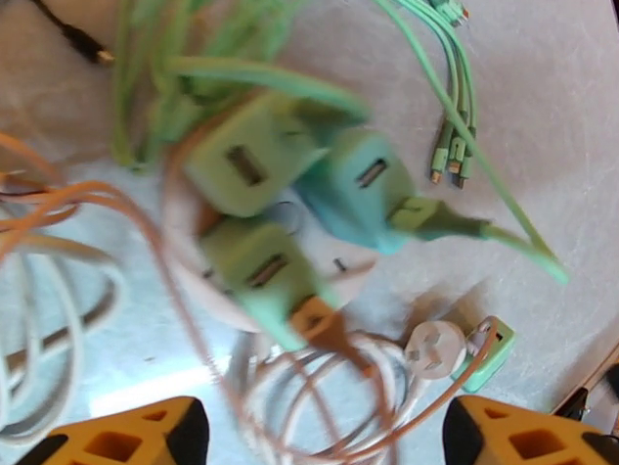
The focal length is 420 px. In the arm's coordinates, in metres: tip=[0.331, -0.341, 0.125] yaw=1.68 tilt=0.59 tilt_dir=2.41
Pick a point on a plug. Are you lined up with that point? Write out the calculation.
Plug: at (434, 351)
Spot straight below the gripper: (268, 344)
Gap right in the picture ≈ 0.118 m
Gap up in the picture ≈ -0.051 m
Picture right, in the arm's axes = (cos(yaw), sin(yaw)) = (cos(1.68), sin(1.68)) = (-0.109, 0.994)
Picture up, in the arm's axes = (-sin(yaw), cos(yaw)) = (-0.994, -0.109)
Move = gap right × picture right + gap up × picture up = 0.118 × (-0.109, 0.994) + (-0.051) × (-0.994, -0.109) = (0.038, 0.123) m
Target = tip + move = (0.331, -0.341) + (0.038, 0.123) = (0.369, -0.218) m
Length of the move = √(0.038² + 0.123²) = 0.129 m
Lined up (within 0.02 m)? 0.129 ≥ 0.02, so no
